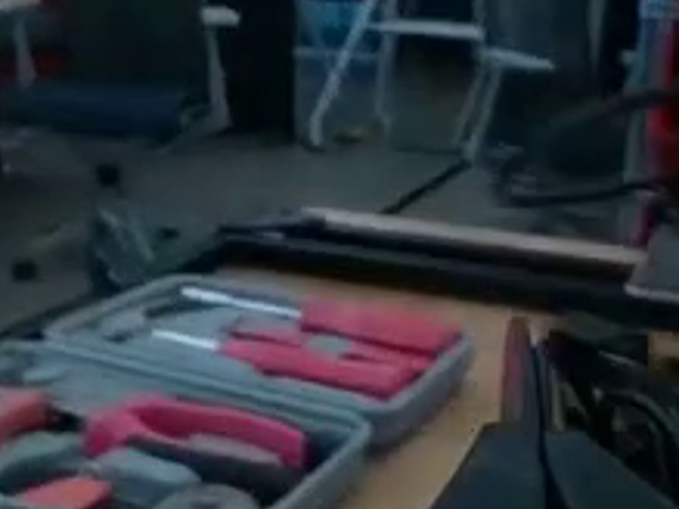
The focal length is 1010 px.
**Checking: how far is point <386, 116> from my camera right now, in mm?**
4876mm

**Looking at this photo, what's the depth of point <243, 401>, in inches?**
18.1in

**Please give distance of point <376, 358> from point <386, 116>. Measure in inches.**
174.6in

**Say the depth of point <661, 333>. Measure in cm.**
60.5cm

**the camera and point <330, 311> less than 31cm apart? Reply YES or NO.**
NO

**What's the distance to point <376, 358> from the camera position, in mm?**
504mm

